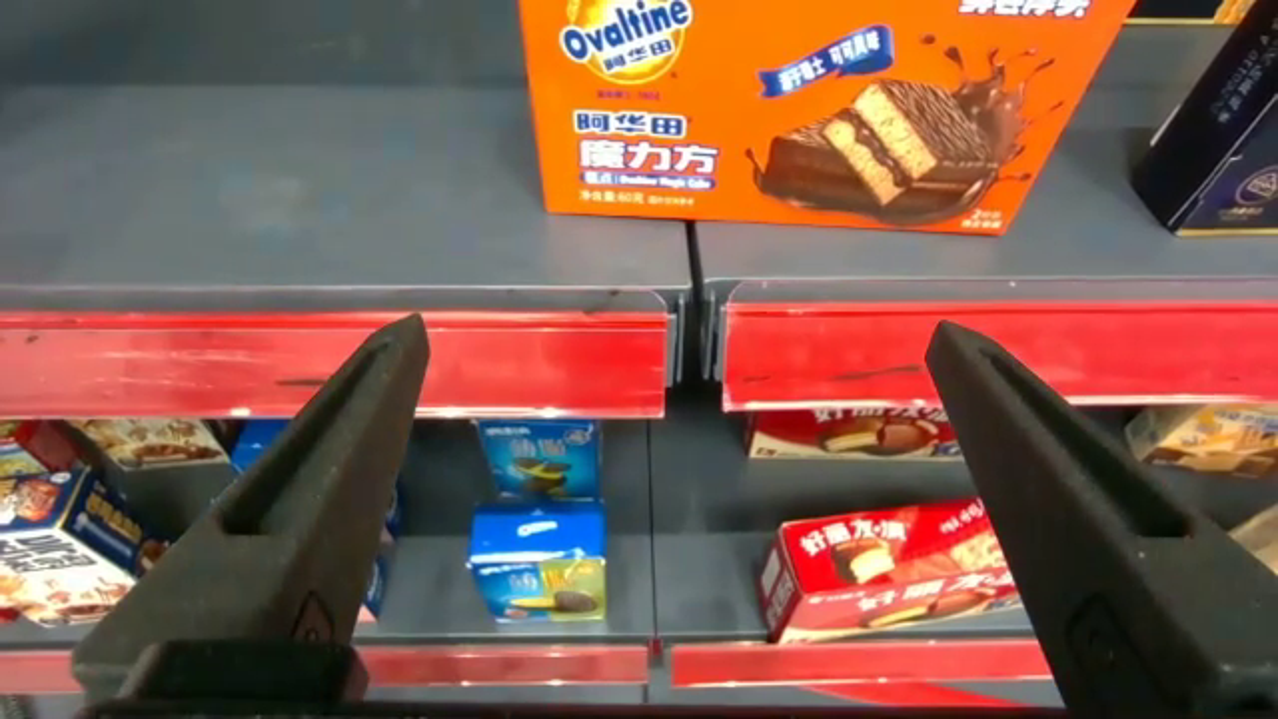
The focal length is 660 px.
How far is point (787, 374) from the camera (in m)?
0.23
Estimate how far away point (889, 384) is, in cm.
23.5
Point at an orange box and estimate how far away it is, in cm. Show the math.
Location: (841, 112)
Edge pixels: (536, 116), (1067, 116)
Size in pixels = 1067 − 536 = 531 px
Actual size ≈ 16.9 cm
Distance from the camera = focal length × actual size / size in pixels = 660 × 16.9 / 531 = 21.0 cm
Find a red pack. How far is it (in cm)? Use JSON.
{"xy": [867, 570], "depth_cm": 46.3}
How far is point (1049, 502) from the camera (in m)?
0.09
